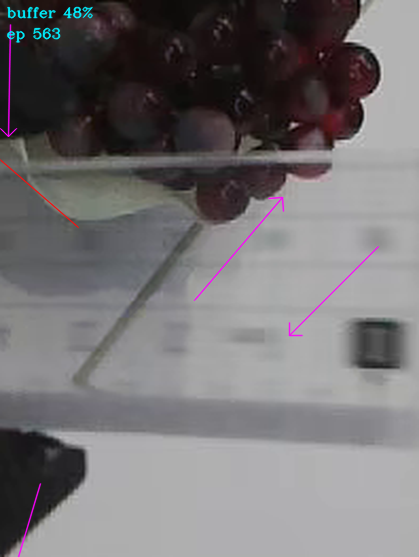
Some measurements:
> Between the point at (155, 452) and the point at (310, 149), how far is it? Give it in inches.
~5.3 inches.
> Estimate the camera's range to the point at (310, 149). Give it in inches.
~13.6 inches.
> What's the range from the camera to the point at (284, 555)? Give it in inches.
~17.9 inches.
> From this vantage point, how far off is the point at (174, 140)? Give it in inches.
~12.7 inches.
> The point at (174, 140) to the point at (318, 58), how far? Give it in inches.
~2.7 inches.
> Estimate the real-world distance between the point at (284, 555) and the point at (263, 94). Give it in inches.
~8.4 inches.
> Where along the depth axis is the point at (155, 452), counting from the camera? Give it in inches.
~15.8 inches.
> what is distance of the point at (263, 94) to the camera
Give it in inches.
~13.7 inches.
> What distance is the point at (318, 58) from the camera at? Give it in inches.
~14.1 inches.
